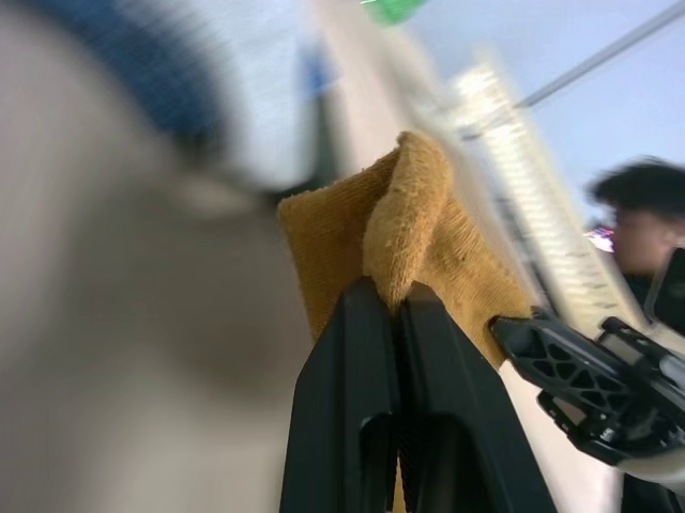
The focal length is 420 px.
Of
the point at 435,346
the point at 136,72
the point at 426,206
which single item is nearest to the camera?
the point at 435,346

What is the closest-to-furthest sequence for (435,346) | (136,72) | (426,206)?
(435,346)
(426,206)
(136,72)

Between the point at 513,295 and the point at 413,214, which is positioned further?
the point at 513,295

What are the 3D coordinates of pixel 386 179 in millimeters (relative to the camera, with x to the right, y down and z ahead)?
(11, -21, 108)

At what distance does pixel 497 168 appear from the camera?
0.522m

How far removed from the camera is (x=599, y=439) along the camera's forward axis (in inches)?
7.60

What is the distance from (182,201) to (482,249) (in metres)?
0.108

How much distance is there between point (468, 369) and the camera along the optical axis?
0.067 meters

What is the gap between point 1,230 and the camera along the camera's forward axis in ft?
0.318

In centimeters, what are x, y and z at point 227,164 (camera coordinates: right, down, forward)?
(-4.2, -3.6, 15.5)

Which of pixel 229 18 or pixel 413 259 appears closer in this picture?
pixel 413 259

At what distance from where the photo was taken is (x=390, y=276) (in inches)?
3.27

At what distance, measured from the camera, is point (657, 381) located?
18.0 cm

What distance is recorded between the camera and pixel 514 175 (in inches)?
20.95

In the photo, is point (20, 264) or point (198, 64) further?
point (198, 64)

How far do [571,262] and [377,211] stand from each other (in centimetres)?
46.7

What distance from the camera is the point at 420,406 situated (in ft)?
0.200

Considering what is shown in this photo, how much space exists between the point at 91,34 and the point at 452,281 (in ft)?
0.472

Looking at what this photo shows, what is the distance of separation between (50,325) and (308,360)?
67mm

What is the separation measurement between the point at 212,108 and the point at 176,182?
0.029m

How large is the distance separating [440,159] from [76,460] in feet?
0.344

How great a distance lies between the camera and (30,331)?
0.305 feet

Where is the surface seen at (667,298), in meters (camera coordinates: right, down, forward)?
(0.158, 0.018, 0.203)
